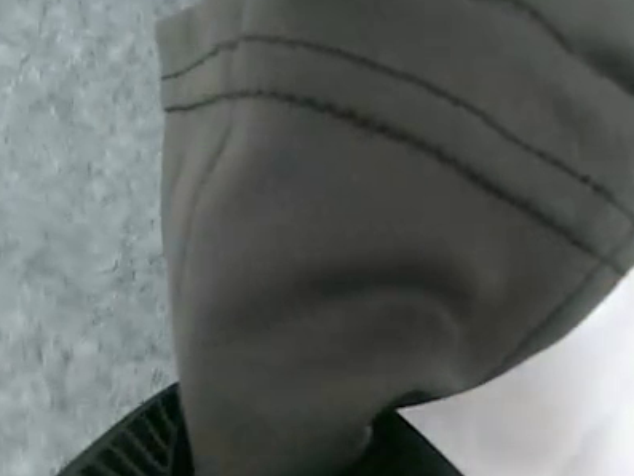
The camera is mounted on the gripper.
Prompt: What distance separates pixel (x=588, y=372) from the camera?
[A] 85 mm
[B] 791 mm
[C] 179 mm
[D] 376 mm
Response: [C] 179 mm

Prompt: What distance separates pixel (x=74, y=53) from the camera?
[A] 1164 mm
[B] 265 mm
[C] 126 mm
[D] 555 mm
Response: [B] 265 mm

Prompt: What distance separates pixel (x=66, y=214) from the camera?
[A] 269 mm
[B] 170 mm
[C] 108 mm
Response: [A] 269 mm

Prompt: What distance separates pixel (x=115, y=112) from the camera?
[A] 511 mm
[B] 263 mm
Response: [B] 263 mm

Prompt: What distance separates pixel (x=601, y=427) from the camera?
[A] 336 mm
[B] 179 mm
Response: [B] 179 mm

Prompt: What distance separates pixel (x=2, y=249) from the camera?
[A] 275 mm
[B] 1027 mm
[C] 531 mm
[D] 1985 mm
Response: [A] 275 mm

